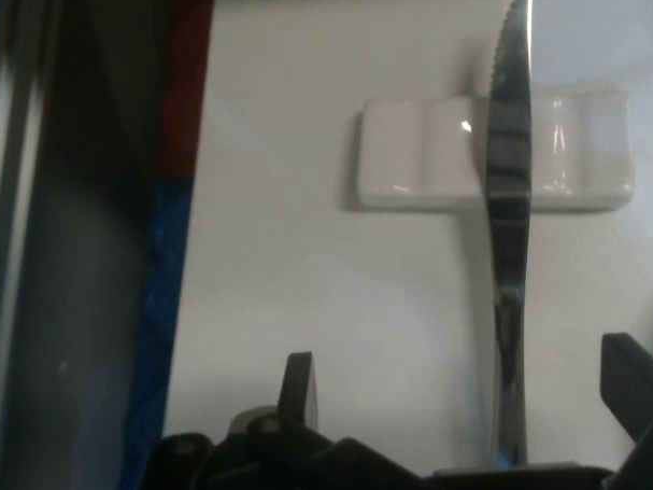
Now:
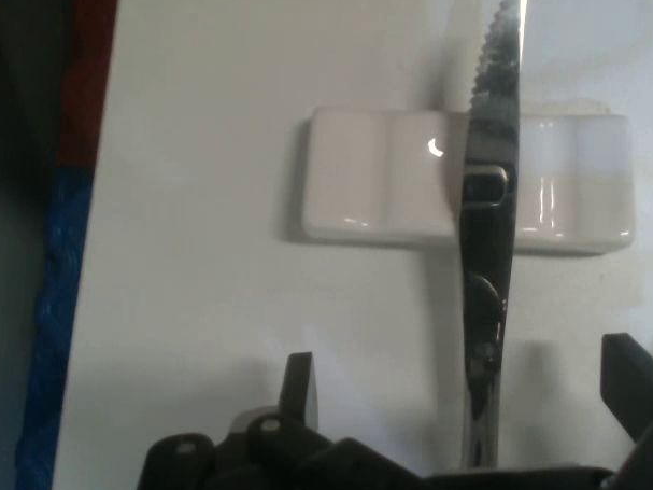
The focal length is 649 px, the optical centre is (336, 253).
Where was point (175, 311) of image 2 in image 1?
[259, 270]
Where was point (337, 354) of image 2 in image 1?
[389, 301]
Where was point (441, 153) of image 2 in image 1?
[469, 130]
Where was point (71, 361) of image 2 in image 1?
[179, 311]
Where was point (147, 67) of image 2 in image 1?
[233, 78]
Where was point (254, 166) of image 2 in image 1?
[318, 151]
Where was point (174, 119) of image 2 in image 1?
[255, 117]
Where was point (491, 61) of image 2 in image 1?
[505, 51]
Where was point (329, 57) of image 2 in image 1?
[378, 60]
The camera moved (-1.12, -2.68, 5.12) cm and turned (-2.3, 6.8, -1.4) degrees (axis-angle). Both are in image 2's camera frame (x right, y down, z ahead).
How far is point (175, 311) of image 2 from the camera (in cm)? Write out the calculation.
In image 1: (259, 270)
Lens distortion: small
Without the rotation = (259, 270) rotated by (2.3, -6.8, 1.4) degrees = (179, 241)
Shift in y = 241 - 311 = -70 px
Pixels from centre = 241 - 253 = -12 px
Depth = (focal length * move down - pixels from centre * move ahead) / shift = (649 * (-2.68) - (-12) * 5.12) / (-70) = (-1739.32 - (-61.44)) / (-70) = -1677.88 / (-70) = 24.0 cm
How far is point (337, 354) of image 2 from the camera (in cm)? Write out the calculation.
In image 1: (389, 301)
Lens distortion: small
Without the rotation = (389, 301) rotated by (2.3, -6.8, 1.4) degrees = (311, 275)
Shift in y = 275 - 354 = -79 px
Pixels from centre = 275 - 253 = 22 px
Depth = (focal length * move down - pixels from centre * move ahead) / shift = (649 * (-2.68) - 22 * 5.12) / (-79) = (-1739.32 - 112.64) / (-79) = -1851.96 / (-79) = 23.4 cm
